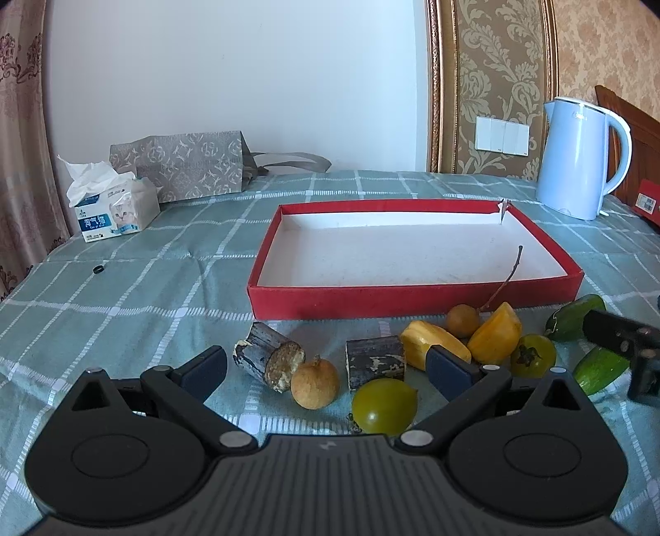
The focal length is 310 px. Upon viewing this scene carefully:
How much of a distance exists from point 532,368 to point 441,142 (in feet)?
2.170

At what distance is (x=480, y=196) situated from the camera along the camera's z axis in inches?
20.22

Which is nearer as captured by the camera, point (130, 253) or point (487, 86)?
point (130, 253)

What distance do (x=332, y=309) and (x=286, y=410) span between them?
8.9cm

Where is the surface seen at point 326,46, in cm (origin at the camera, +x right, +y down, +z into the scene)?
(-0.2, -58.9, 63.8)

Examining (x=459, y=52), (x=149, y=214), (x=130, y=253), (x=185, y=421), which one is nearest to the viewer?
(x=185, y=421)

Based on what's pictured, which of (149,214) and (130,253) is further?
(149,214)

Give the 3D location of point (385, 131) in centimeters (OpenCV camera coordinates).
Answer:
(15.8, -38.3, 75.6)

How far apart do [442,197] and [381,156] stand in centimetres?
34.6

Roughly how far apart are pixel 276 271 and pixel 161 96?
2.508 ft

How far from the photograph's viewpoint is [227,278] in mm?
307

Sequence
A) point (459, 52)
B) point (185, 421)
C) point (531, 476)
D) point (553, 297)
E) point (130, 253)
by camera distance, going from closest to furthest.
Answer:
point (531, 476) → point (185, 421) → point (553, 297) → point (130, 253) → point (459, 52)

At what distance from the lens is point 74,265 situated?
0.347 m

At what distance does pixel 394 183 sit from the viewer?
570 millimetres

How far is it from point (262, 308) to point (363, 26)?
0.776 m

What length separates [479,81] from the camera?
594 mm

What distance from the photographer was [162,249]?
372 mm

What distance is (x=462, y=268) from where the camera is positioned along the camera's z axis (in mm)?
303

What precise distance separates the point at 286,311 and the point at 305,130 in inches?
26.08

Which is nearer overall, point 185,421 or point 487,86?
point 185,421

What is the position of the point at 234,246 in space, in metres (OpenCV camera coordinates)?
(-0.114, -0.035, 0.368)

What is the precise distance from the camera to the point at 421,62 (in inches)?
24.21

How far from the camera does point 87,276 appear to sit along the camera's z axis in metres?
0.322
